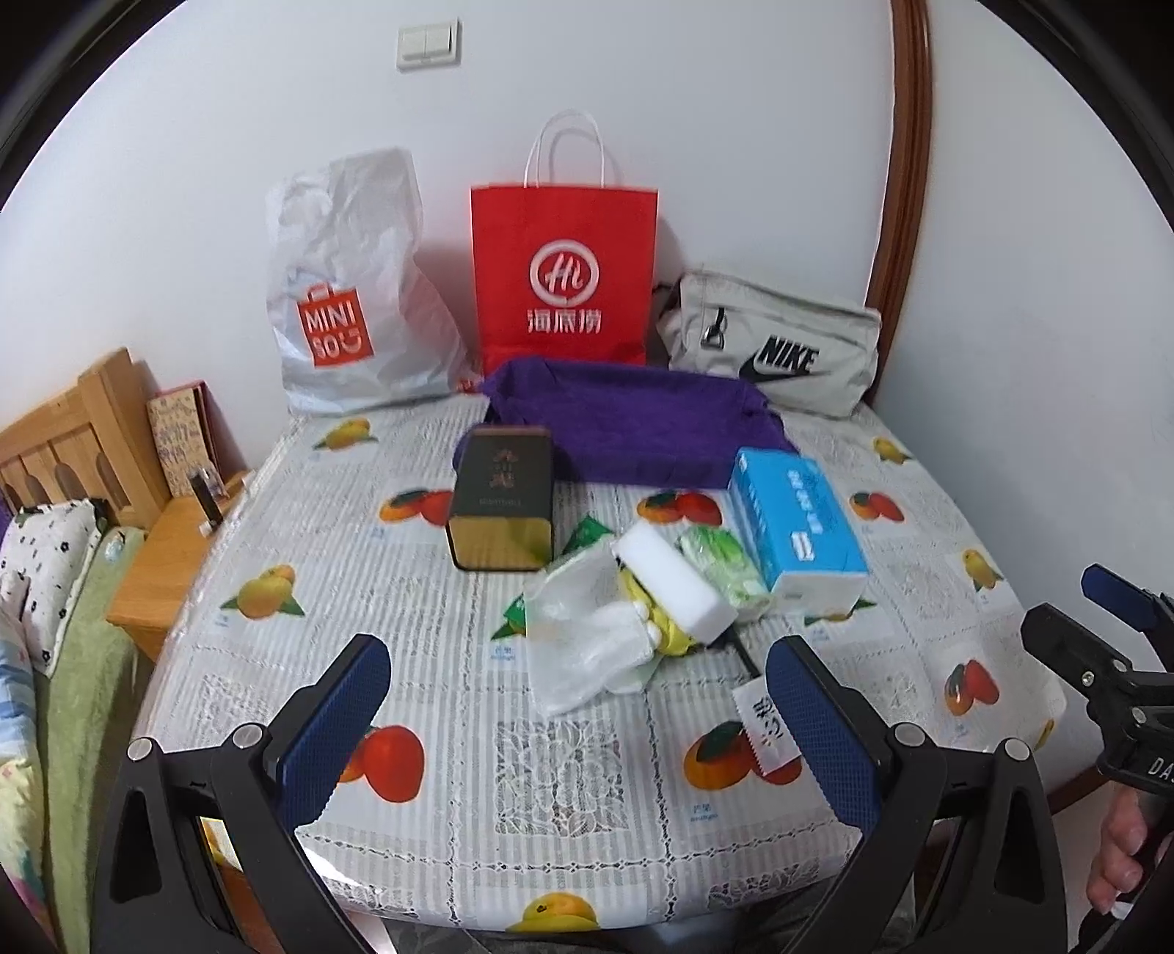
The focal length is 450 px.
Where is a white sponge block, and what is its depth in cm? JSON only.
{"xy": [671, 580], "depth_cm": 26.3}
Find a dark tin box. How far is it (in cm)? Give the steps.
Location: (502, 506)
Opposite edges: (452, 499), (553, 499)
Size in pixels = 553 - 452 = 101 px
Actual size ~ 7.7 cm
Distance from the camera = focal length * actual size / size in pixels = 450 * 7.7 / 101 = 34.3 cm
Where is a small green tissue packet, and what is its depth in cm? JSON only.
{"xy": [723, 569], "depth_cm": 30.8}
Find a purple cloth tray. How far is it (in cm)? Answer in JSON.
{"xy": [631, 423], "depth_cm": 53.0}
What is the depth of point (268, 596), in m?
0.317
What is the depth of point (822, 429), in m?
0.570
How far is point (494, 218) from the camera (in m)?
0.456
